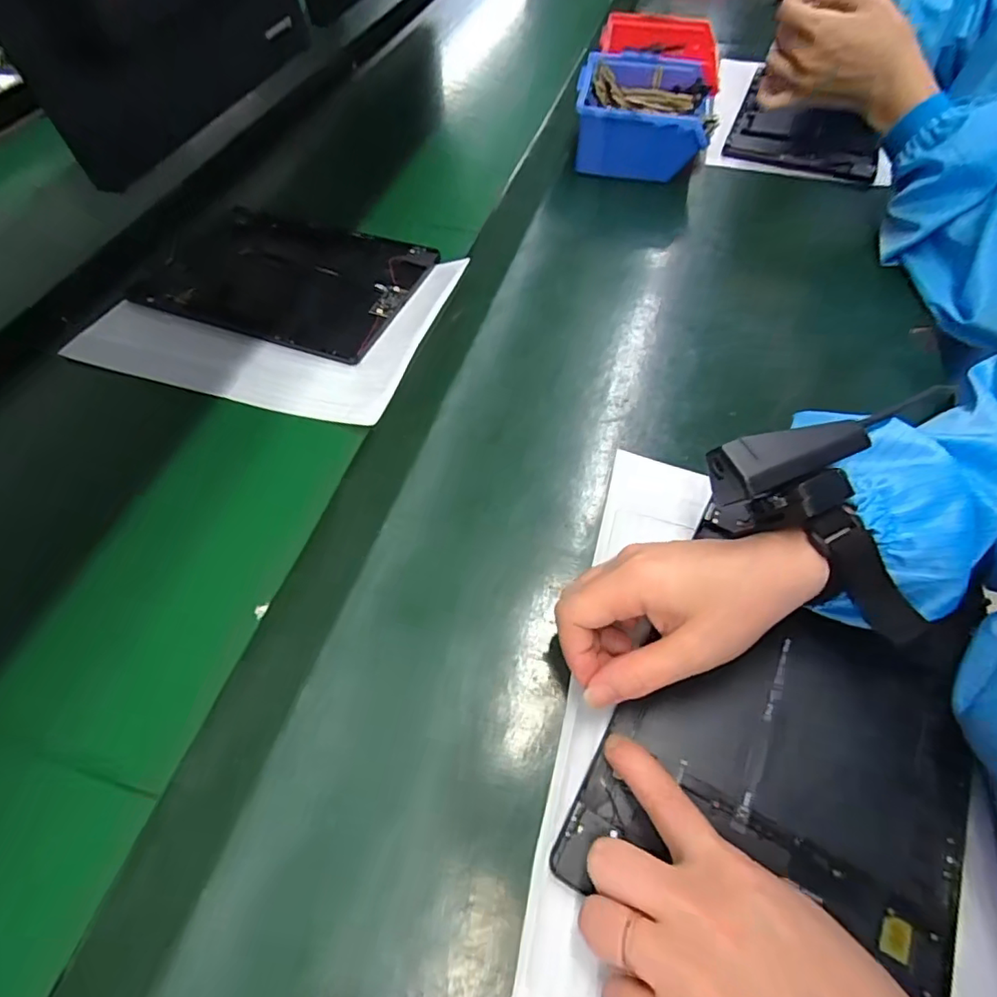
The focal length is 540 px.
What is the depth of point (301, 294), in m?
0.484
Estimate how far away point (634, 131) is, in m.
0.488
